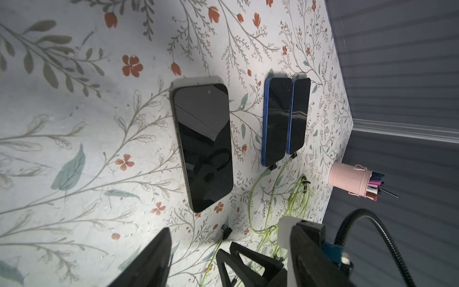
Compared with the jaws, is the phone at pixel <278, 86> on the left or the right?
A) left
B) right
B) right
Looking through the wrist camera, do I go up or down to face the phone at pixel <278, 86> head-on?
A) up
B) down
A) up
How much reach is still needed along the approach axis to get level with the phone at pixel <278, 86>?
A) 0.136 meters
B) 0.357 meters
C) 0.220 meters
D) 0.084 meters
C) 0.220 meters
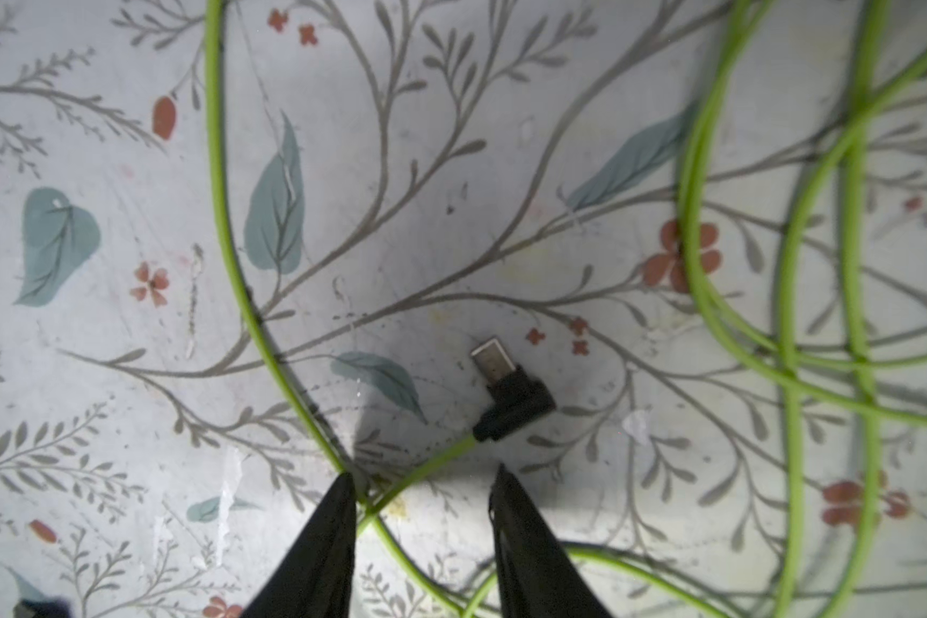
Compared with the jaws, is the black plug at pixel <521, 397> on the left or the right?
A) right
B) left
A) right
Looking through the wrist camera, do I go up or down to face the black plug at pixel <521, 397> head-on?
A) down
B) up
B) up
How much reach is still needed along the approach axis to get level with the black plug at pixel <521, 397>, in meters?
0.006 meters
